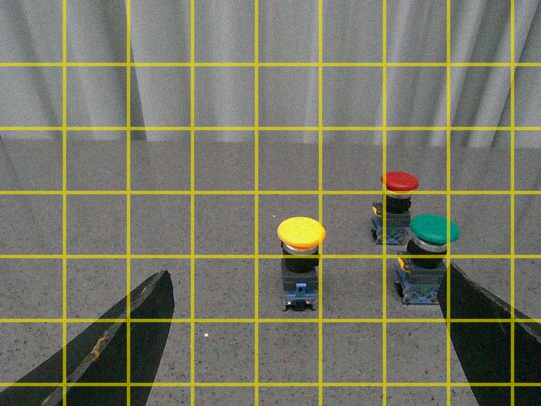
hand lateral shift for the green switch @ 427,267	121 millimetres to the right
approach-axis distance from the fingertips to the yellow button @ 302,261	133 millimetres
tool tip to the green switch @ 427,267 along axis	138 millimetres
